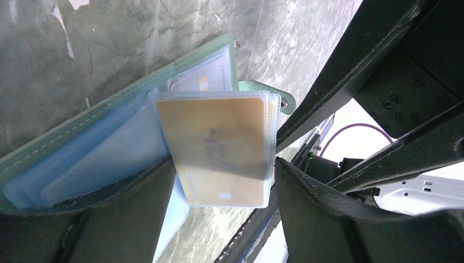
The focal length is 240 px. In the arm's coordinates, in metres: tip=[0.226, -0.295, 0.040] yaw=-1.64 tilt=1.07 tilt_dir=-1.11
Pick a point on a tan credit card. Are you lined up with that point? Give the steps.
Tan credit card: at (213, 127)
Spot straight below the gripper: (221, 160)
Offset right in the picture ≈ -0.012 m
Offset up in the picture ≈ 0.028 m
Picture right, in the arm's axes = (cos(yaw), sin(yaw)) = (cos(-1.64), sin(-1.64)) = (-0.069, -0.998)
Picture up, in the arm's axes = (-sin(yaw), cos(yaw)) = (0.998, -0.069)
Move = offset right * picture right + offset up * picture up = -0.012 * (-0.069, -0.998) + 0.028 * (0.998, -0.069) = (0.029, 0.010) m
Target = tip + move = (0.226, -0.295) + (0.029, 0.010) = (0.255, -0.285) m
Distance to move = sqrt(0.029^2 + 0.010^2) = 0.031 m
Lined up (within 0.02 m)? 0.031 >= 0.02, so no
